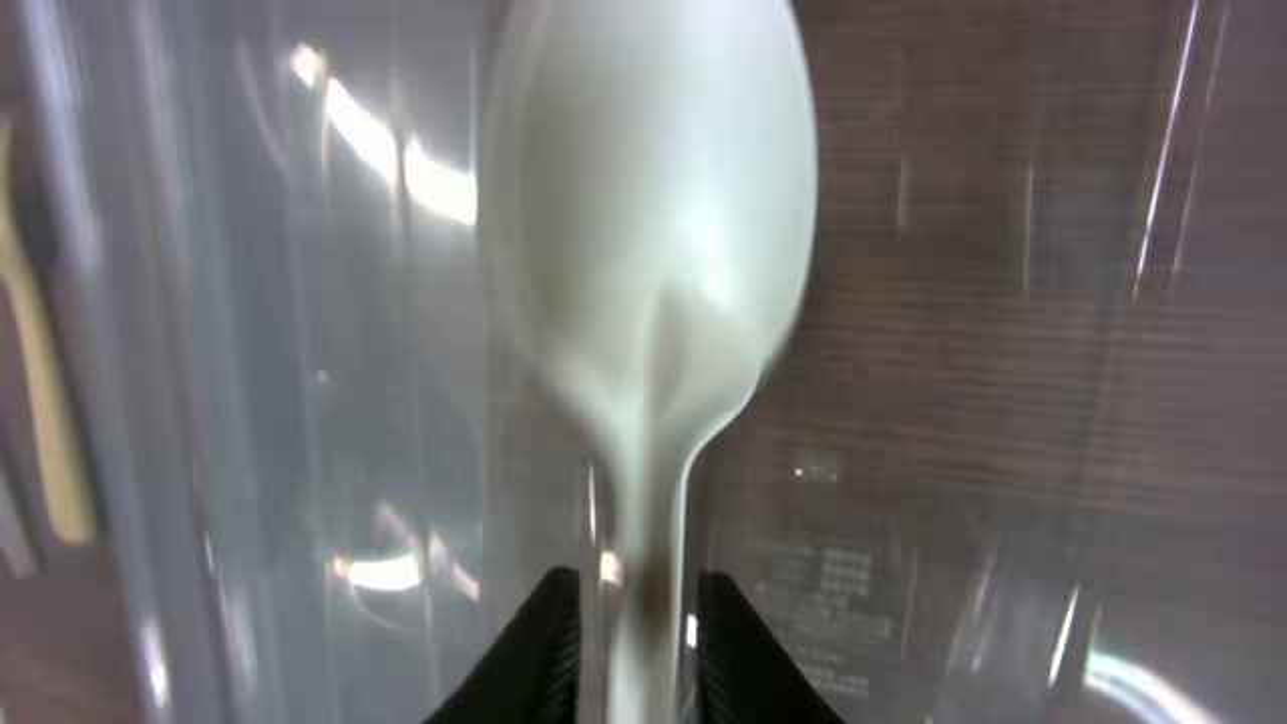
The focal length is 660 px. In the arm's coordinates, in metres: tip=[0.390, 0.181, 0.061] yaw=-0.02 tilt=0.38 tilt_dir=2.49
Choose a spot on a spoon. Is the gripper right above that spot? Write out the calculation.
Spoon: at (650, 147)
Going straight down, the gripper lands at: (727, 443)
Offset right in the image ≈ -0.018 m
Offset up in the image ≈ 0.071 m
Image right, in the arm's axes = (cos(yaw), sin(yaw)) = (cos(-0.02), sin(-0.02)) = (1.000, -0.020)
Image up, in the arm's axes = (-sin(yaw), cos(yaw)) = (0.020, 1.000)
Move = offset right × image right + offset up × image up = -0.018 × (1.000, -0.020) + 0.071 × (0.020, 1.000) = (-0.017, 0.071) m
Target = tip + move = (0.390, 0.181) + (-0.017, 0.071) = (0.373, 0.252) m
Distance to move = √((-0.017)² + 0.071²) = 0.073 m
Lined up (within 0.02 m)? 0.073 ≥ 0.02, so no
